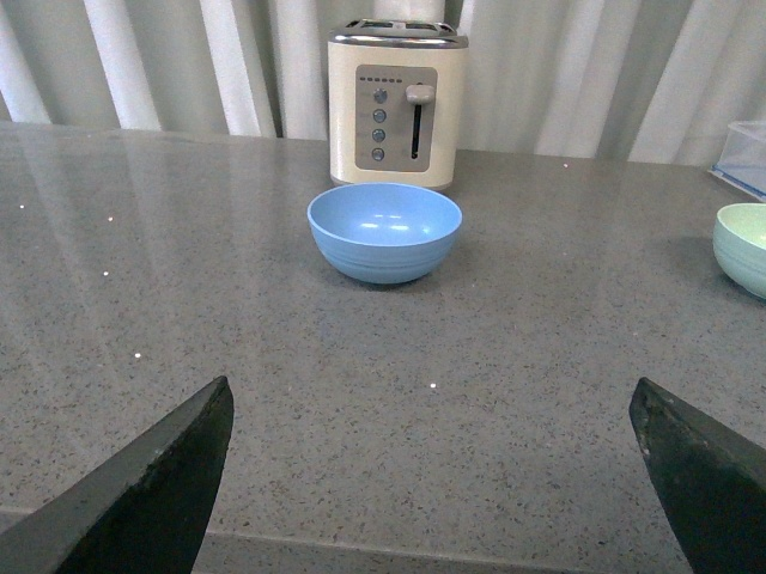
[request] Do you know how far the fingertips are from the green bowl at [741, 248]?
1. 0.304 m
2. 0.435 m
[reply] 2
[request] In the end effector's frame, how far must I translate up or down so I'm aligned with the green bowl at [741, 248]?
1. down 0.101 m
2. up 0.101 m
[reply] 1
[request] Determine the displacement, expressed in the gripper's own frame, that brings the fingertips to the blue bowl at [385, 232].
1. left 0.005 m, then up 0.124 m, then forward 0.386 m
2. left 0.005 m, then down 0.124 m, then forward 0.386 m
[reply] 2
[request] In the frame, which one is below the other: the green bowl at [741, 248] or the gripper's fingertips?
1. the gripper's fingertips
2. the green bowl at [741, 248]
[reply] 1
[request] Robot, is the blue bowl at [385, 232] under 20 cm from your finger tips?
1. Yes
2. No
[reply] 2
